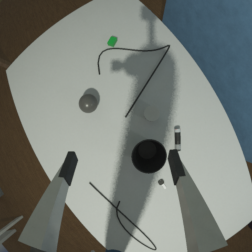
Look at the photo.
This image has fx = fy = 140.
### Would you say the key at (162, 183) is left or right of the gripper?
Right.

### teleop check: sideways distance from claw to the block at (112, 41), in cm? A rough figure will do.
Left: 4 centimeters.

### Tell me how much farther the gripper must advance to line up with the cup at (149, 156). [cm] A rough figure will do.
19 centimeters.

### what's the forward distance to the key at (162, 183) from the fingertips along the approach axis
[cm] A rough figure will do.
14 centimeters.

